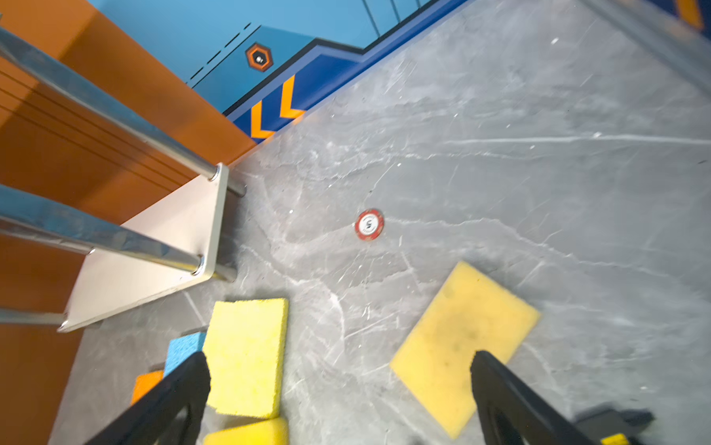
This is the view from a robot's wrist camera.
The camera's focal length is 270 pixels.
Is it more than 20 inches from the camera to pixel (x=474, y=410)? Answer: Nope
So how far away from us is pixel (x=551, y=217) in this picture? Answer: 10.0 inches
Please give distance of pixel (x=474, y=410) from pixel (x=168, y=130). Answer: 25.2 inches
Say the depth of pixel (x=519, y=228). Answer: 10.4 inches
